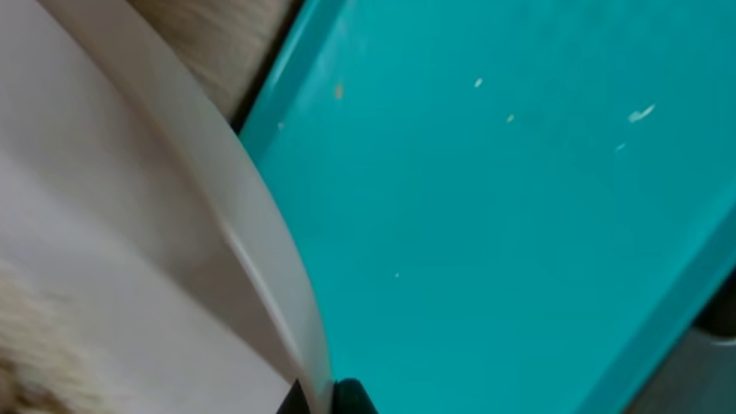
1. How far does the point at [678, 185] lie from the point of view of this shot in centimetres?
29.7 cm.
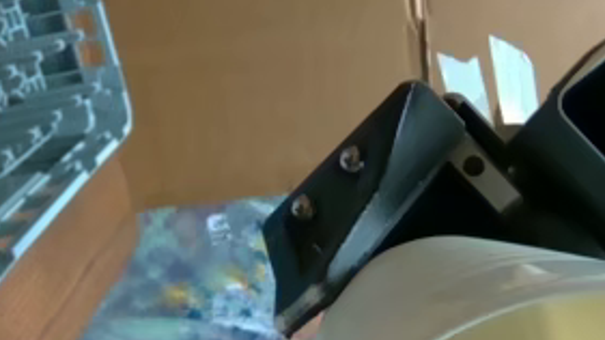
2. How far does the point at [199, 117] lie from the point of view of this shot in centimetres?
95.5 cm.
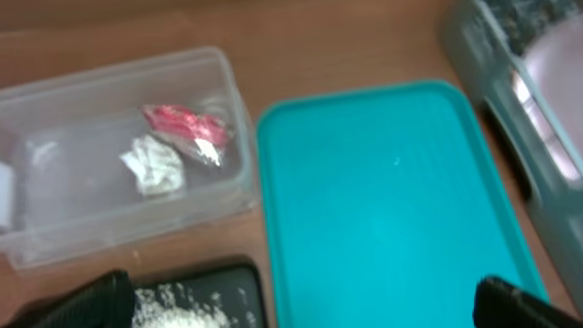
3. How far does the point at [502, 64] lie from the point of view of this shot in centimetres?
43.9 cm.
